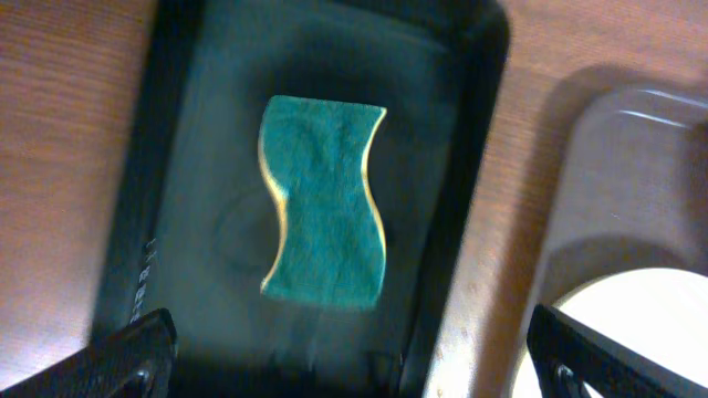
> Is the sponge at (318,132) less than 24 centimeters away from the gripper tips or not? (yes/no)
yes
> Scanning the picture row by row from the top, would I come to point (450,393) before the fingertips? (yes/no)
no
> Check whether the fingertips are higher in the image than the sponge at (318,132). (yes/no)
no
